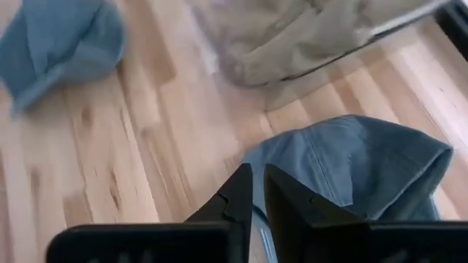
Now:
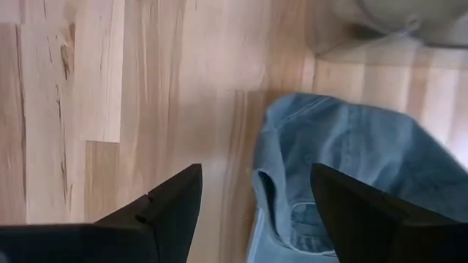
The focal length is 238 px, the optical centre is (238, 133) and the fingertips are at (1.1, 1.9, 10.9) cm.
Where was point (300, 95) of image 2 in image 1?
[265, 141]
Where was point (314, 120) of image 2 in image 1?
[283, 152]
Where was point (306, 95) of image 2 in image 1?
[269, 139]
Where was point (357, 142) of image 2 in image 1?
[318, 151]
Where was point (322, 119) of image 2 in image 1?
[286, 149]
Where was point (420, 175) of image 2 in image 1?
[388, 149]
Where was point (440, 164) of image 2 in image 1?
[399, 134]
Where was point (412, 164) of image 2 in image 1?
[376, 144]
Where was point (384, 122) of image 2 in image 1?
[331, 128]
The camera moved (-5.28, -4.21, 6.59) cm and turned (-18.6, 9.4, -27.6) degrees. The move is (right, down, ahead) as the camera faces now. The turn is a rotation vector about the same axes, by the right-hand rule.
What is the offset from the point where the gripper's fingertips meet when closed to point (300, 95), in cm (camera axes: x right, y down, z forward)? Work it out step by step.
Same point in image 1: (265, 141)
Lens distortion: small
With the camera's turn undone = (265, 141) rotated by (18.6, -9.4, 27.6) degrees = (239, 68)
Disparity in x = 239 − 300 = -61 px
Pixels from centre = 239 − 238 = 1 px
Depth = (focal length × move right − pixels from centre × move ahead) / disparity = (238 × (-5.28) − 1 × 6.59) / (-61) = (-1256.64 − 6.59) / (-61) = -1263.23 / (-61) = 20.7 cm
Right of the camera = (x − centre x) × depth / focal length = (300 − 238) × 20.7 / 238 = 5.4 cm
Down from the camera = (y − centre y) × depth / focal length = (95 − 133) × 20.7 / 238 = -3.3 cm
Offset = (right, down, depth) − fingertips = (5.4, -3.3, 20.7) − (1.1, 1.9, 10.9) = (4.3, -5.2, 9.8) cm
Is that point where the fingertips would close? no
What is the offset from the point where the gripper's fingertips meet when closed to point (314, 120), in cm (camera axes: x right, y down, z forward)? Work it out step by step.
Same point in image 1: (283, 152)
Lens distortion: small
With the camera's turn undone = (283, 152) rotated by (18.6, -9.4, 27.6) degrees = (250, 86)
Disparity in x = 250 − 314 = -64 px
Pixels from centre = 250 − 238 = 12 px
Depth = (focal length × move right − pixels from centre × move ahead) / disparity = (238 × (-5.28) − 12 × 6.59) / (-64) = (-1256.64 − 79.08) / (-64) = -1335.72 / (-64) = 20.9 cm
Right of the camera = (x − centre x) × depth / focal length = (314 − 238) × 20.9 / 238 = 6.7 cm
Down from the camera = (y − centre y) × depth / focal length = (120 − 133) × 20.9 / 238 = -1.1 cm
Offset = (right, down, depth) − fingertips = (6.7, -1.1, 20.9) − (1.1, 1.9, 10.9) = (5.6, -3.0, 10.0) cm
Is that point where the fingertips would close? no
